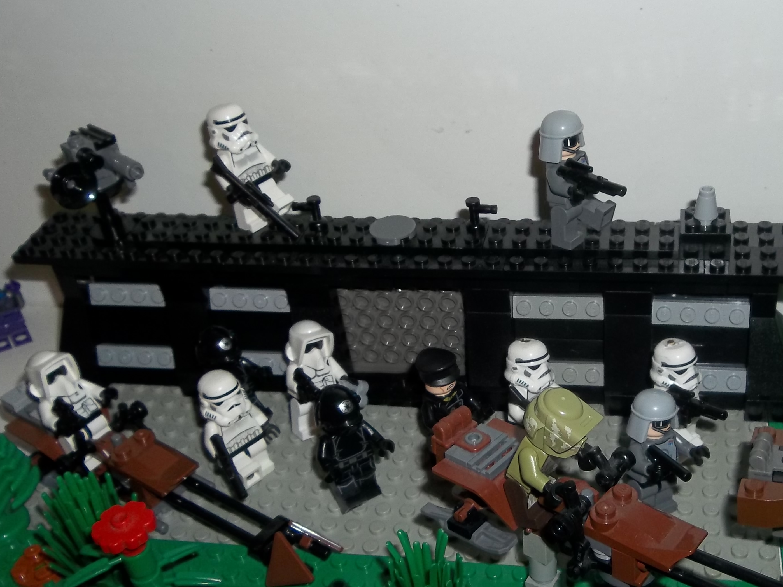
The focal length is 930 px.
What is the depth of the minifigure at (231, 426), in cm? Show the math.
Edge pixels: (200, 378), (269, 472)
Actual span ≈ 3.9 cm
Span in the image = √((269 − 200)² + (472 − 378)²) = 117 px
Depth = focal length × actual span / span in the image = 930 × 3.9 / 117 = 31.0 cm
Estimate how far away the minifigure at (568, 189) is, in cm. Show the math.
Edge pixels: (559, 109), (579, 246)
Actual span ≈ 4.4 cm
Span in the image = √((579 − 559)² + (246 − 109)²) = 138 px
Depth = focal length × actual span / span in the image = 930 × 4.4 / 138 = 29.7 cm
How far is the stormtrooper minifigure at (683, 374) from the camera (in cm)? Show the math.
Edge pixels: (678, 338), (683, 438)
Actual span ≈ 3.3 cm
Span in the image = √((683 − 678)² + (438 − 338)²) = 100 px
Depth = focal length × actual span / span in the image = 930 × 3.3 / 100 = 30.7 cm
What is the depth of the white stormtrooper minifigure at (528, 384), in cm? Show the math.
Edge pixels: (513, 341), (522, 423)
Actual span ≈ 2.7 cm
Span in the image = √((522 − 513)² + (423 − 341)²) = 82 px
Depth = focal length × actual span / span in the image = 930 × 2.7 / 82 = 30.6 cm
